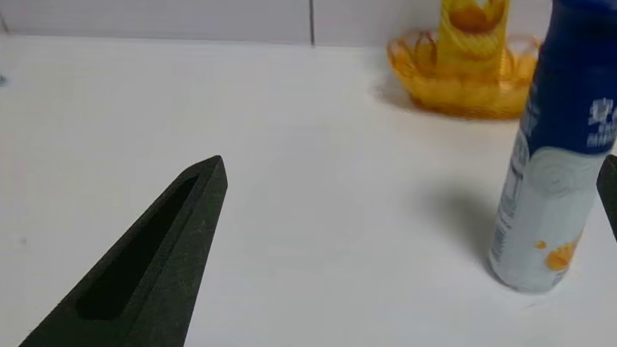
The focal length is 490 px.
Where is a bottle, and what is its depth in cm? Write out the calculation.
Location: (565, 137)
Edges: (522, 116), (612, 149)
Size in pixels = √((612 − 522)² + (149 − 116)²) = 96 px
Real size ≈ 4.7 cm
Distance from the camera = focal length × real size / size in pixels = 490 × 4.7 / 96 = 24.0 cm
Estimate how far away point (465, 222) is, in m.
0.362
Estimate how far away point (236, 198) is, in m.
0.380
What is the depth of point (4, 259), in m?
0.323
